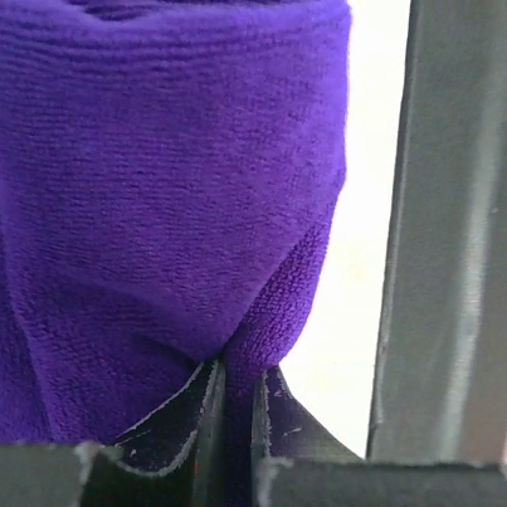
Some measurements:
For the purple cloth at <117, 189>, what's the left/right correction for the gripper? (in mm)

22 mm to the left

